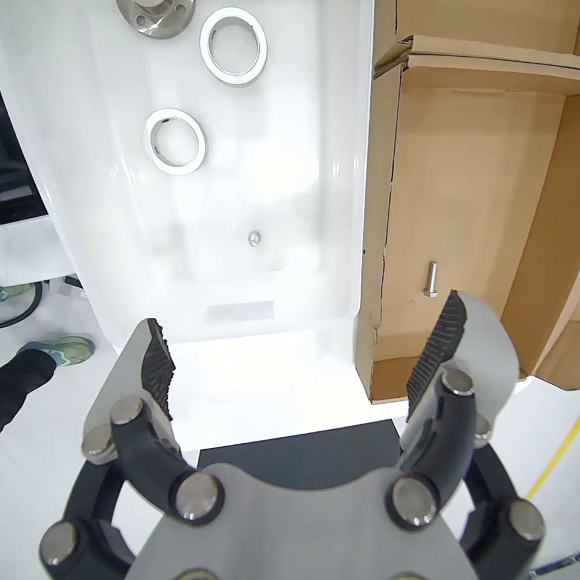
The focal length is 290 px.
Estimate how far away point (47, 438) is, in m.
1.260
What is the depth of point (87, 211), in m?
0.255
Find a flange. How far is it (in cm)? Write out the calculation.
Location: (157, 12)
Edges: (124, 18), (191, 18)
Size in pixels = 191 − 124 = 67 px
Physical size ≈ 4.7 cm
Depth = focal length × physical size ÷ size in pixels = 290 × 4.7 ÷ 67 = 20.3 cm
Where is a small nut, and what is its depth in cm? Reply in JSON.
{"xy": [255, 237], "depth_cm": 28.4}
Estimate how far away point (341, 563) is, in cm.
5.0
